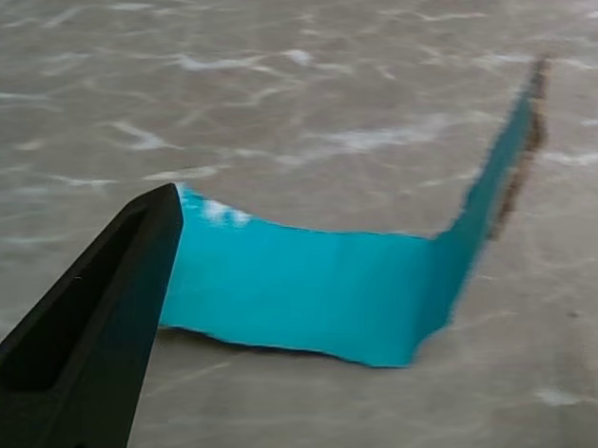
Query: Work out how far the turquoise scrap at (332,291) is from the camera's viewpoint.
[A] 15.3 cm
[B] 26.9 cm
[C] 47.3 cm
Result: A
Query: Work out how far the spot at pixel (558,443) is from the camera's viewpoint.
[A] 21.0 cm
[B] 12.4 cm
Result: B
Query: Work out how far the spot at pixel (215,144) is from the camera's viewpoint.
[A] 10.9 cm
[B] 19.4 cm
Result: B
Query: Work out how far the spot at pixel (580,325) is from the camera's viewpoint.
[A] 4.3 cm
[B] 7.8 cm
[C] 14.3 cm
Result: C
